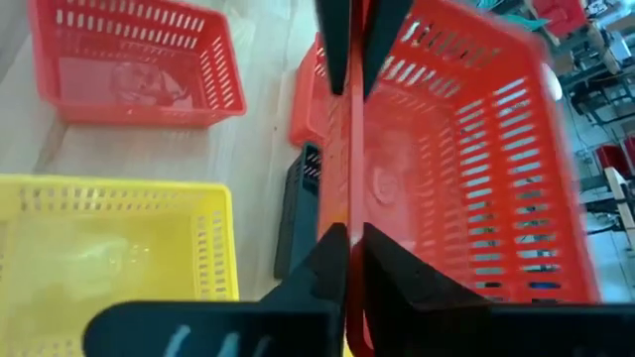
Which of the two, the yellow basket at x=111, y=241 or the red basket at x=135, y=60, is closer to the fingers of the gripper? the yellow basket
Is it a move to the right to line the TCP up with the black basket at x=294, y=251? nope
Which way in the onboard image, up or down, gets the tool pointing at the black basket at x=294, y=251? down
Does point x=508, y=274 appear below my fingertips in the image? yep
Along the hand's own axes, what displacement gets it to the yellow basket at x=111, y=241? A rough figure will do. left: 17 cm, down: 8 cm and forward: 12 cm
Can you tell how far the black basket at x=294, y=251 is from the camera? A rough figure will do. 32 cm
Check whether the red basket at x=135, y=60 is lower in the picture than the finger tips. nope
